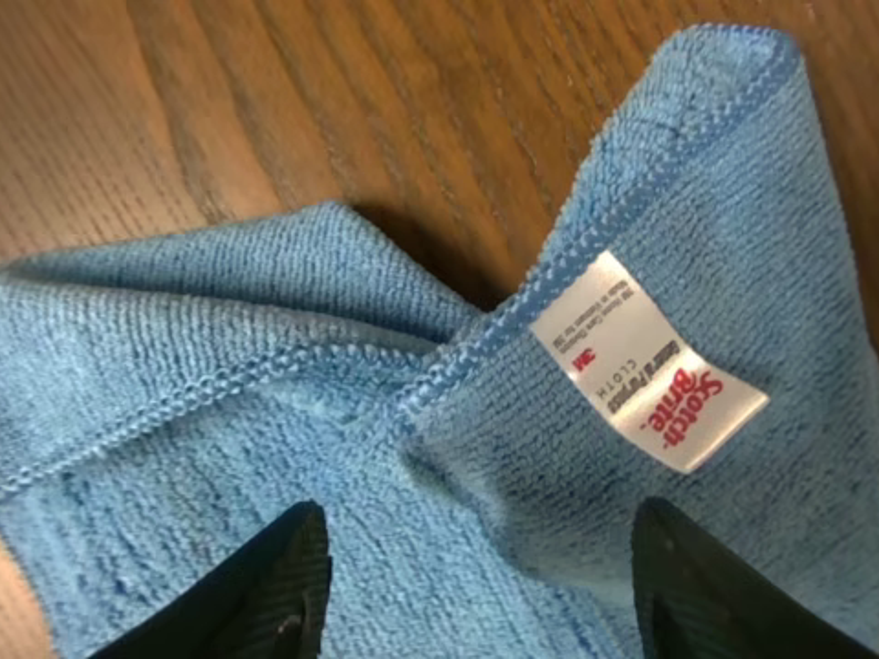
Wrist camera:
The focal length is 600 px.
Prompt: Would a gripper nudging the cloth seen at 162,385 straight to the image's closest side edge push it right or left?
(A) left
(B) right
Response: (A)

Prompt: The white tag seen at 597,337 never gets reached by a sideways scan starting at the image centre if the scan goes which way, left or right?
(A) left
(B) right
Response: (A)

